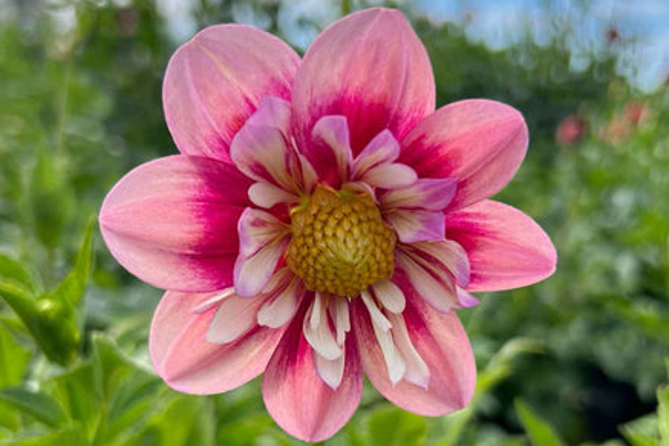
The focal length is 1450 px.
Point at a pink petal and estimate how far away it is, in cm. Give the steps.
Location: (365, 77)
Opposite edges: (293, 104), (426, 54)
Apparent size = √((426 - 293)² + (104 - 54)²) = 142 px
Real size ≈ 2.9 cm
Depth = focal length · real size / apparent size = 1450 · 2.9 / 142 = 29.6 cm
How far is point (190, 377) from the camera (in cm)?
30.9
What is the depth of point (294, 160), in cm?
29.9
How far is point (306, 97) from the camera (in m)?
0.294
